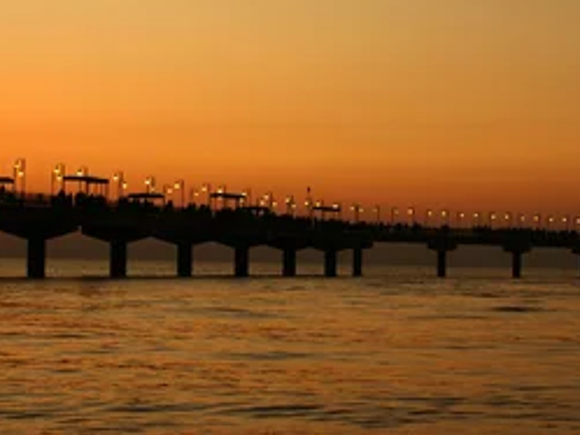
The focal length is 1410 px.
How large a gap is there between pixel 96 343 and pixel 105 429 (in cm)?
1883

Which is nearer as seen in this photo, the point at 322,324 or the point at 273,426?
the point at 273,426

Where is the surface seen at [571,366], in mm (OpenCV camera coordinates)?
(6386, 3385, 32457)

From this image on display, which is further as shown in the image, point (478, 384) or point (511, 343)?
point (511, 343)

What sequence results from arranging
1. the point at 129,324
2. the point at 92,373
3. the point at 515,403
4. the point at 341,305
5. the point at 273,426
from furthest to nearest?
the point at 341,305 > the point at 129,324 > the point at 92,373 > the point at 515,403 > the point at 273,426

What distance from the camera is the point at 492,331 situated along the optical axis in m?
47.5

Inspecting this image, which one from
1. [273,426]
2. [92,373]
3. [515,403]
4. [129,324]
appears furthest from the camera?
[129,324]

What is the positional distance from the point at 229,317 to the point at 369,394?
1228 inches

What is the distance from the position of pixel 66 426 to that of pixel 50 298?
181ft

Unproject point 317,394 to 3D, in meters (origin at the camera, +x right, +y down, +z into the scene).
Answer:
(0.48, 3.10, 24.80)

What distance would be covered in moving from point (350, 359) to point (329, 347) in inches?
170

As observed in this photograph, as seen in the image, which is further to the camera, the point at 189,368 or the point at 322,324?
the point at 322,324

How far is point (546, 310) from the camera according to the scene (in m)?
69.9

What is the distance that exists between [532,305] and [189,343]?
41082mm

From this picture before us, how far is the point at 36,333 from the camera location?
41.7 meters

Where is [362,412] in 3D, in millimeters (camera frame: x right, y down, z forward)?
(1102, 2998, 21748)

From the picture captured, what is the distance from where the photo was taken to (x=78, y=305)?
64433 mm

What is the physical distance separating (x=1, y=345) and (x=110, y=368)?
25.6ft

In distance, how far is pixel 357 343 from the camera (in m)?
39.7

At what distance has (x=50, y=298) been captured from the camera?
73.6 meters

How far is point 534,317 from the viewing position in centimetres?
6044

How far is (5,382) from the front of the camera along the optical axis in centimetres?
2566

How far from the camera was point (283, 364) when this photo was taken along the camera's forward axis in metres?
31.8
